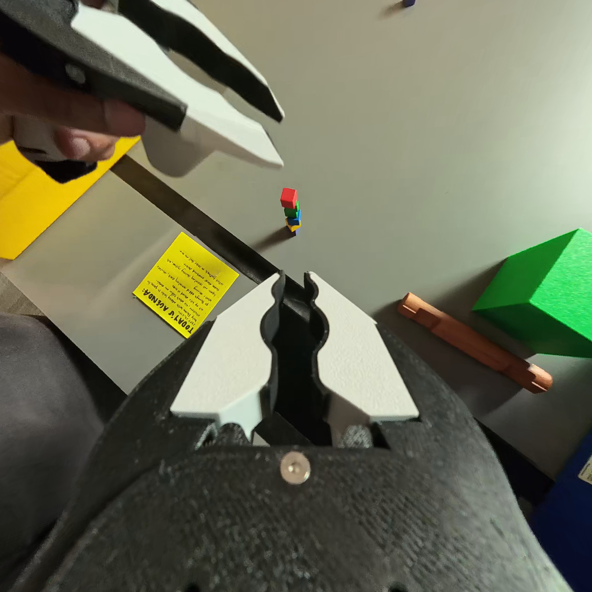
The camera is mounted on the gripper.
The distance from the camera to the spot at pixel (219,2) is 0.29 m.
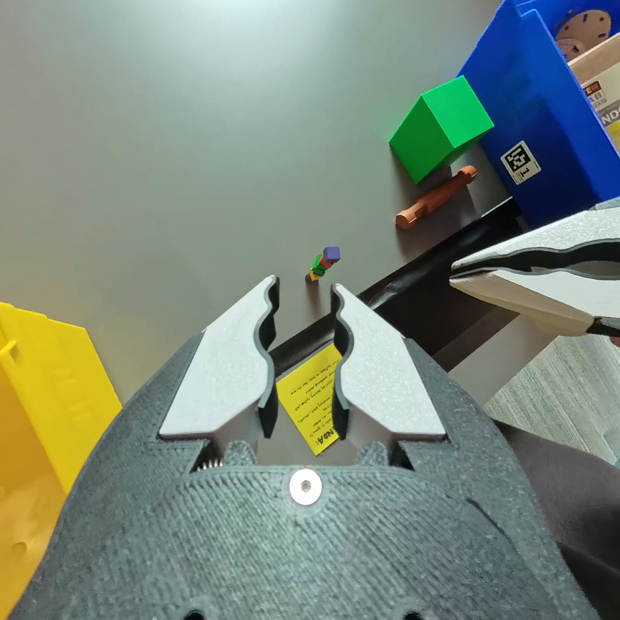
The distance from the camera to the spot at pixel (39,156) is 0.22 m.
